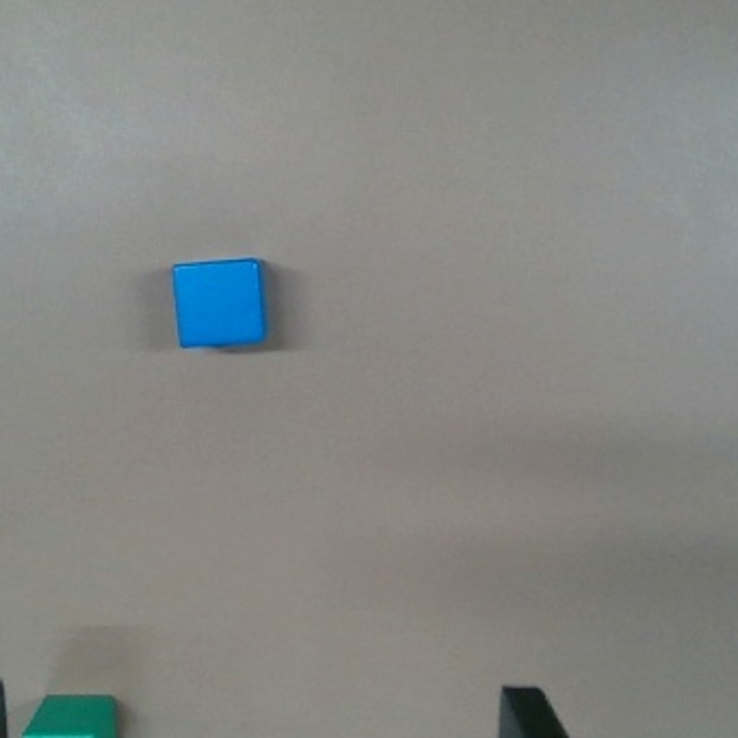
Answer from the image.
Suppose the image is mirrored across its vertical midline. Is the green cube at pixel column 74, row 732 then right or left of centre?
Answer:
right
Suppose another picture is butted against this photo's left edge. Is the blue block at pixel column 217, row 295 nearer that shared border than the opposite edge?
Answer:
yes
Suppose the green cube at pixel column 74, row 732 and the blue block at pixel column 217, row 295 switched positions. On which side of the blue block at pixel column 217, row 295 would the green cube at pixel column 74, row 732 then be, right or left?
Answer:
right
